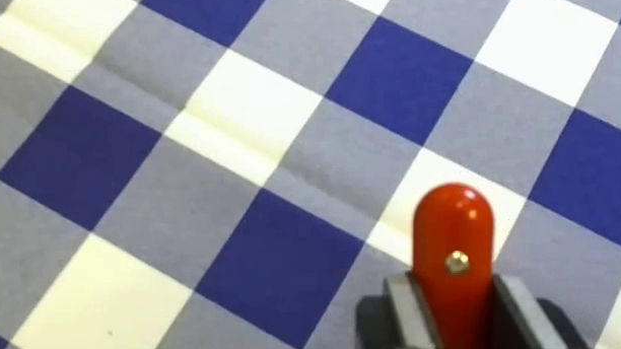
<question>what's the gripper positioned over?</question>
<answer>over the checked cloth</answer>
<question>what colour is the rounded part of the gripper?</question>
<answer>It's red.</answer>
<question>Could you check if the spot at (454, 230) is closer to the camera than 10 centimeters?</question>
<answer>nope</answer>
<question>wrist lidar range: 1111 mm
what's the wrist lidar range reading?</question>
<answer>1111 mm</answer>
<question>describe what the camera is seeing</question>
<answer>A close view of a checked cloth with the tip of the gripper showing at the bottom edge and no other objects in sight.</answer>
